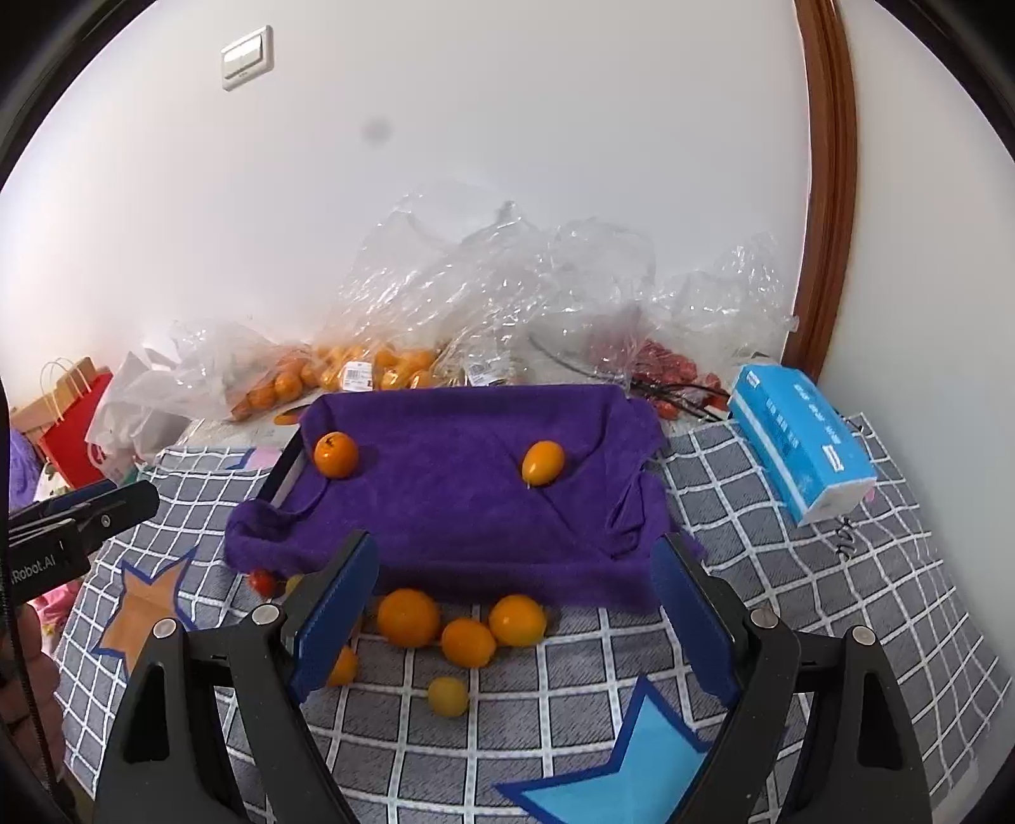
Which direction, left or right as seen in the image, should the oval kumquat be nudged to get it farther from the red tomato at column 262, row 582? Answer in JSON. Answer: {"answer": "right"}
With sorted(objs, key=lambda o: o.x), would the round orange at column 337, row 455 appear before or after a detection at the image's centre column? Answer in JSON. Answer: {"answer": "before"}
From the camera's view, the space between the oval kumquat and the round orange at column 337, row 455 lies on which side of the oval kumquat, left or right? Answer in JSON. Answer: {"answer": "left"}
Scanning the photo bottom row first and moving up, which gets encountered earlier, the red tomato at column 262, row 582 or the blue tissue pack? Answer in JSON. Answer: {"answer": "the red tomato"}
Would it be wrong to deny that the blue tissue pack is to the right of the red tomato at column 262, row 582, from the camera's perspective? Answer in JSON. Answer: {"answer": "yes"}
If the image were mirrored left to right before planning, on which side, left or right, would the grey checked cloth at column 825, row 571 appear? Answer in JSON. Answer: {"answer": "left"}
